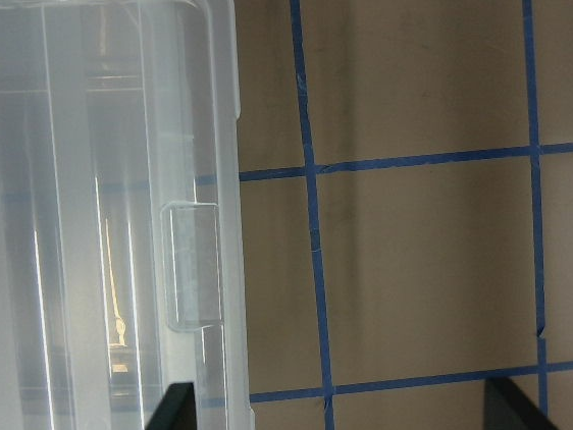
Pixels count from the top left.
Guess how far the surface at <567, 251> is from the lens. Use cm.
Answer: It's roughly 49.9 centimetres from the lens.
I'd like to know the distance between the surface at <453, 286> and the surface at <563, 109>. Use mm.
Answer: Just about 218 millimetres.
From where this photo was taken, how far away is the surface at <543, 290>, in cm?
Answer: The depth is 50.3 centimetres.
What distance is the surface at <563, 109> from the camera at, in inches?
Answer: Maybe 19.2 inches.
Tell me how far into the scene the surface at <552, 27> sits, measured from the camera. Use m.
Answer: Its depth is about 0.479 metres.
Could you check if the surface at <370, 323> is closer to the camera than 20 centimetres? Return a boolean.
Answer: False
